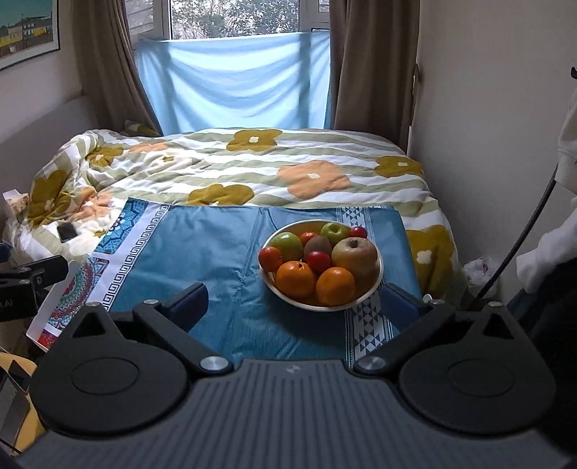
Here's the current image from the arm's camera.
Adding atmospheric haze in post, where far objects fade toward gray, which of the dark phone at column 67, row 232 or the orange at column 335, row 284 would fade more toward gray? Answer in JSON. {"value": "the dark phone"}
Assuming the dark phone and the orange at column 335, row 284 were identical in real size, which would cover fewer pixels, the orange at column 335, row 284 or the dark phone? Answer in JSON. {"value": "the dark phone"}
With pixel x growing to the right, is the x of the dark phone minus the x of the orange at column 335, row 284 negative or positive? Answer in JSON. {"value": "negative"}
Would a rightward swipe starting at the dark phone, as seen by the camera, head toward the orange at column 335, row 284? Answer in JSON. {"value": "yes"}
